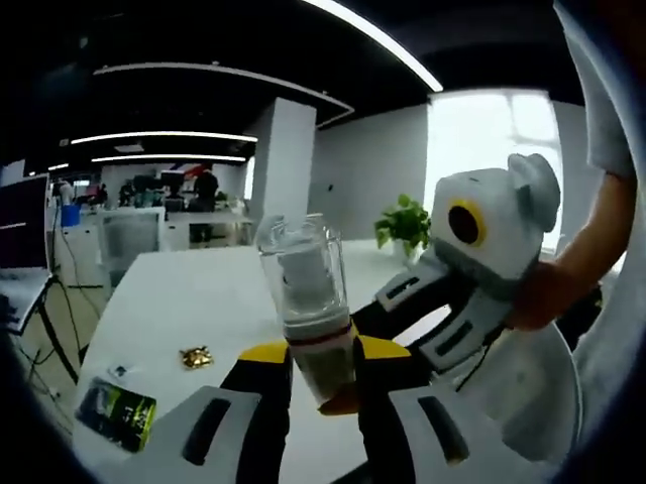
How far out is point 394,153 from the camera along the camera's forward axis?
8.972ft

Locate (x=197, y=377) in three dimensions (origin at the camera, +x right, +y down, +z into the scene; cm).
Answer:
(-22.2, 23.4, 26.3)

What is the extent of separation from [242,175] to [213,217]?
3.61 meters

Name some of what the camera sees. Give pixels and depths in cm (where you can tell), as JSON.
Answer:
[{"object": "white bench", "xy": [192, 303], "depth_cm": 50.3}, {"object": "white pump bottle", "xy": [307, 303], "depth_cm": 9.0}, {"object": "green-and-black packet", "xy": [115, 413]}, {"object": "potted plant", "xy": [405, 224], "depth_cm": 110.7}, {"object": "gold foil wrapper", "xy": [194, 356], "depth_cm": 30.9}]

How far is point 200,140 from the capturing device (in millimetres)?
4558

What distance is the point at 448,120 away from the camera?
2062 millimetres

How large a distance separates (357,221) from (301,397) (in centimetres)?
312.5

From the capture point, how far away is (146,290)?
1.620 ft

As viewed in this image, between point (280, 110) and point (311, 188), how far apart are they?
5.693ft

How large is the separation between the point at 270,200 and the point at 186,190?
8.788 feet

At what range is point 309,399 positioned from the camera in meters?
0.27

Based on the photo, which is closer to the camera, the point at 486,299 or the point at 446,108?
the point at 486,299

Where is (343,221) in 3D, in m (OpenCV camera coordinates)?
(0.279, -0.340, 3.534)

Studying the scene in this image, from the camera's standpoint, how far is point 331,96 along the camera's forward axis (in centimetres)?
277.1

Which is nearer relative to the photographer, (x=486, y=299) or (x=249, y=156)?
(x=486, y=299)

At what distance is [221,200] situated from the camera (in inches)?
201.67

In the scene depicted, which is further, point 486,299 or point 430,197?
point 430,197

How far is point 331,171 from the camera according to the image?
371.4 centimetres
